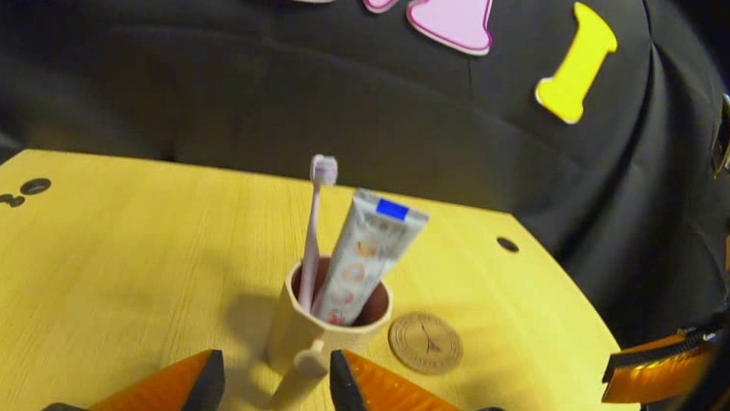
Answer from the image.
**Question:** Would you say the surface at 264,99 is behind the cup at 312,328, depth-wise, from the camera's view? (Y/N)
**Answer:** Y

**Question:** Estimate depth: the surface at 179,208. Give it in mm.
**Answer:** 349

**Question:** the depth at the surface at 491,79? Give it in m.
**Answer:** 0.44

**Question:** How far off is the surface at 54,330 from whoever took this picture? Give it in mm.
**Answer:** 140

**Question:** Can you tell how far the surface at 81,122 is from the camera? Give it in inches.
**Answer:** 12

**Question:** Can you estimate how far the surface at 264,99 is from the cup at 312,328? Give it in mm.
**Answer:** 349

